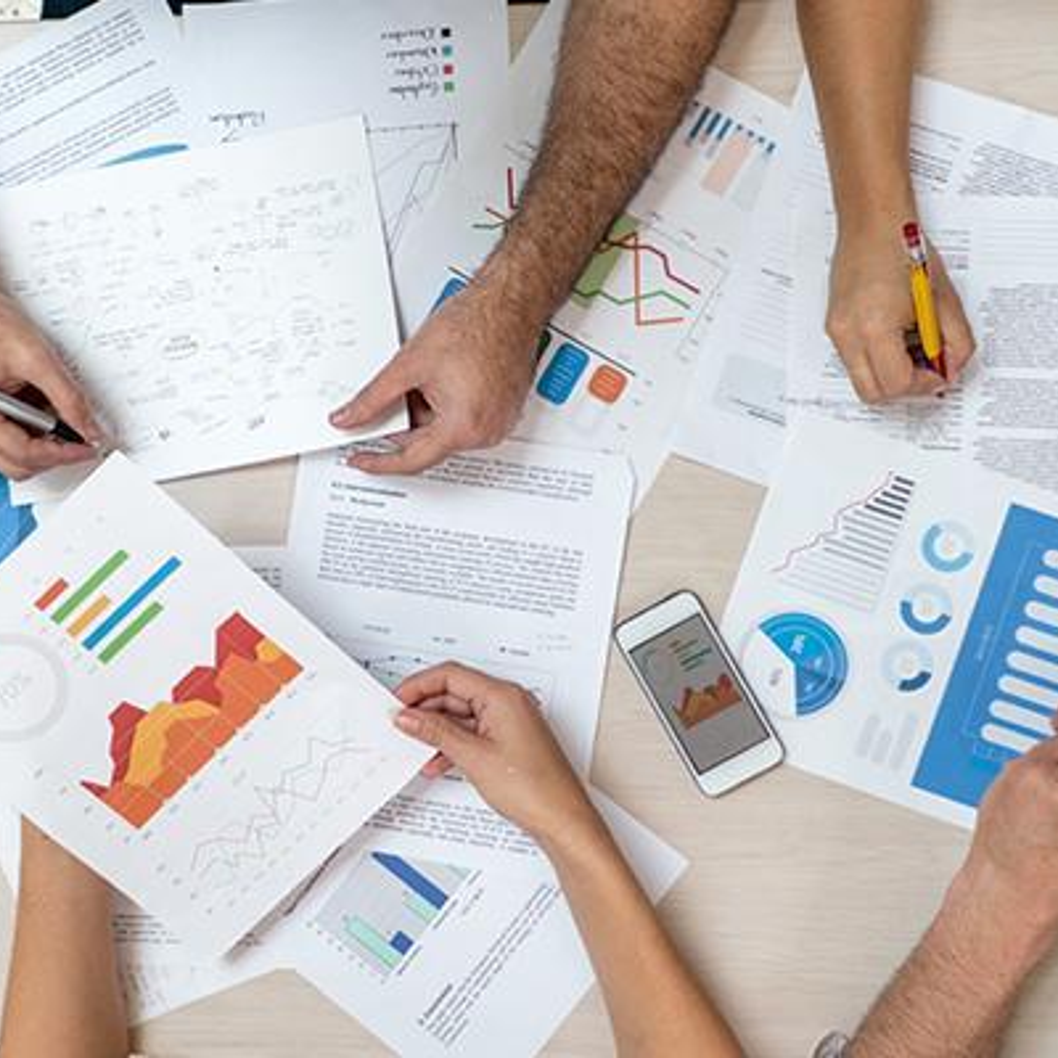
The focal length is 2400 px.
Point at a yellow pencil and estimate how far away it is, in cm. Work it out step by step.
Position in the image: (924, 300)
Edges: (911, 220), (940, 374)
Size in the image = √((940 - 911)² + (374 - 220)²) = 157 px
Physical size ≈ 9.6 cm
Distance from the camera = focal length × physical size / size in the image = 2400 × 9.6 / 157 = 146.8 cm
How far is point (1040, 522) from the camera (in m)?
1.50
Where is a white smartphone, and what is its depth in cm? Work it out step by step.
Position in the image: (699, 694)
Edges: (649, 609), (747, 778)
Size in the image = √((747 - 649)² + (778 - 609)²) = 195 px
Physical size ≈ 12.3 cm
Distance from the camera = focal length × physical size / size in the image = 2400 × 12.3 / 195 = 151.4 cm
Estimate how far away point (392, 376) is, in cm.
150.3
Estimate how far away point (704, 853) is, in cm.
150.8
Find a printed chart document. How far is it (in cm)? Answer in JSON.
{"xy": [157, 710], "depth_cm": 149.8}
